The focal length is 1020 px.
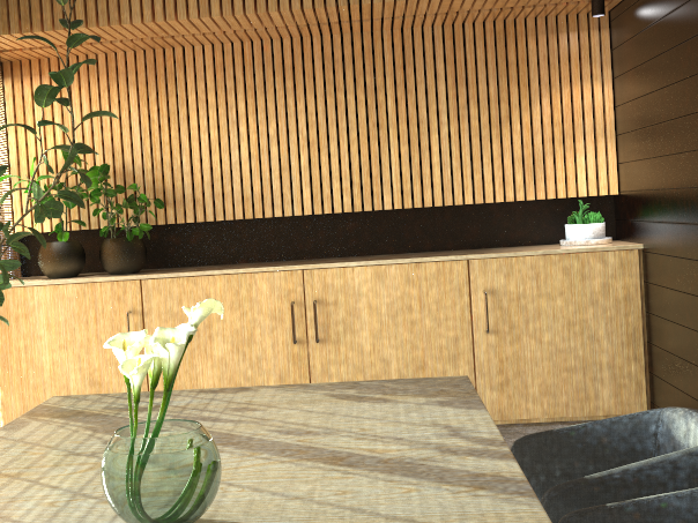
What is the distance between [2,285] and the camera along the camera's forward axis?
244 inches

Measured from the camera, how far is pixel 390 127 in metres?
8.18

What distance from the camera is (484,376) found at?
7666 millimetres

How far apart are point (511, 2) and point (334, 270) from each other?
2314 mm

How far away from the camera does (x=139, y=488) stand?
2341 millimetres

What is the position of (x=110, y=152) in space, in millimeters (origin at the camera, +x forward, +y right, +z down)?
(8242, -1948, -888)

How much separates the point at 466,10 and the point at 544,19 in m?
0.79

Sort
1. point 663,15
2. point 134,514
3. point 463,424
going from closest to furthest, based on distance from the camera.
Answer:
point 134,514 → point 463,424 → point 663,15

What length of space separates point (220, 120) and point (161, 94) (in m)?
0.53

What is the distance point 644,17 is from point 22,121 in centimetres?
485

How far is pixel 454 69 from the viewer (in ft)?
27.4

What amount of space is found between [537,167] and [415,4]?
1.78 meters

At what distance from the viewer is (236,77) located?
322 inches

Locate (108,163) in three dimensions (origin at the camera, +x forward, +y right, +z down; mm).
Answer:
(8246, -1968, -803)

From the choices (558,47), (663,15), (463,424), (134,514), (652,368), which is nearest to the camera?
(134,514)

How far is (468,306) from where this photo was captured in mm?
7642

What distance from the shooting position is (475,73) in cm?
835

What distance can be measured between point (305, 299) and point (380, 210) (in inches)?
46.7

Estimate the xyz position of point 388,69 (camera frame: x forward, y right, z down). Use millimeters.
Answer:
(8158, 314, -1524)

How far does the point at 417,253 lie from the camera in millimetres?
8318

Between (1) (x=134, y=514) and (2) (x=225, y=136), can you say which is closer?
(1) (x=134, y=514)

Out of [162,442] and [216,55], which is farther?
[216,55]

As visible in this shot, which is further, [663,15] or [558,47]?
[558,47]
